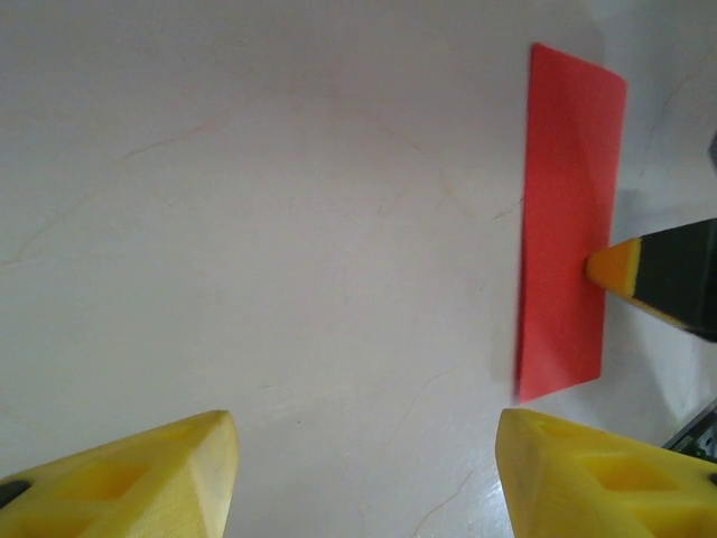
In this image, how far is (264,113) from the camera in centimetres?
15.1

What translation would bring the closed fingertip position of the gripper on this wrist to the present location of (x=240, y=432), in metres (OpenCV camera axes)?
(-0.043, 0.023, 0.061)

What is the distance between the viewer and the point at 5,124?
11.1 cm

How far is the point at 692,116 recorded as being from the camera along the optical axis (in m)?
0.367

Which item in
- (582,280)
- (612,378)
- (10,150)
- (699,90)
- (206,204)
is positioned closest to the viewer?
(10,150)

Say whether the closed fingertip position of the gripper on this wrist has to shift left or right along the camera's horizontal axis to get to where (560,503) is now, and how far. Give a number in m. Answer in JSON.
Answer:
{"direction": "right", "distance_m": 0.029}

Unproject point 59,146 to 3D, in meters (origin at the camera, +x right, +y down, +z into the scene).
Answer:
(-0.081, -0.033, 0.118)

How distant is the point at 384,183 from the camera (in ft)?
0.601

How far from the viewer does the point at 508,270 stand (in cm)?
23.6

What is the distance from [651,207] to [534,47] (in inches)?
7.03

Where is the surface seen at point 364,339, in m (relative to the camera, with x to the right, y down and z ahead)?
(0.002, 0.029, 0.183)

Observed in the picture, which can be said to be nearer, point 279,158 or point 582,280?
point 279,158

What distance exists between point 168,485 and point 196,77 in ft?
0.392

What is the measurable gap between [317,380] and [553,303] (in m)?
0.164

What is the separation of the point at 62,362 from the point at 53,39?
3.44 inches

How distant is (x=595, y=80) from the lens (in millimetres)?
273

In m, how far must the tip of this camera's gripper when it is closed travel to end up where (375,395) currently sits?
0.098

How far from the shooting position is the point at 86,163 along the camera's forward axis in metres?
0.122

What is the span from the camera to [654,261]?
242 millimetres

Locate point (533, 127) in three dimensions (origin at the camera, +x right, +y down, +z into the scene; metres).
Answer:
(0.096, -0.077, 0.240)

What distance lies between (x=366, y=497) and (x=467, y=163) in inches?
6.26

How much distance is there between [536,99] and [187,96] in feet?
0.611

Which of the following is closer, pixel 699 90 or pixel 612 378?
pixel 612 378

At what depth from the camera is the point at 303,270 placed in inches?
6.46

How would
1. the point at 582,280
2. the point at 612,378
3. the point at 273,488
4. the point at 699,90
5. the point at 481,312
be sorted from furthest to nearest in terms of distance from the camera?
the point at 699,90, the point at 612,378, the point at 582,280, the point at 481,312, the point at 273,488

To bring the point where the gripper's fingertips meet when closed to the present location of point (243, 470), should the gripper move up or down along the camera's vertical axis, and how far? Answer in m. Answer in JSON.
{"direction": "down", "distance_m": 0.037}

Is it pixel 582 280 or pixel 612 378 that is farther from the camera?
pixel 612 378
